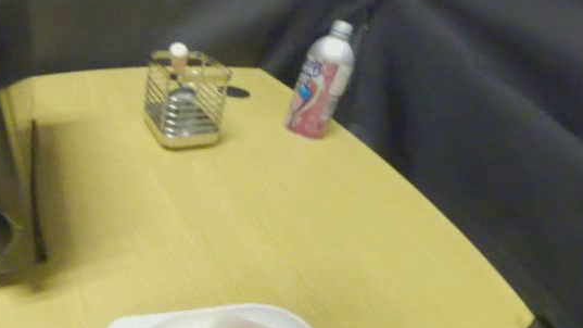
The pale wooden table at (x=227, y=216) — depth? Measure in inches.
12.6 inches from the camera.

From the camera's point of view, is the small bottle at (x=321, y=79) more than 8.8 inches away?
yes

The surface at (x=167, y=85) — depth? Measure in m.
Approximately 0.352 metres.

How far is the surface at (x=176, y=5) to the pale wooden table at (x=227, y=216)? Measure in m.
They're about 0.473 metres apart.

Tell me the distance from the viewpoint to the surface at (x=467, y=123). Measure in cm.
About 74.2 centimetres.

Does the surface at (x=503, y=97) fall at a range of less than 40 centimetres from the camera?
no

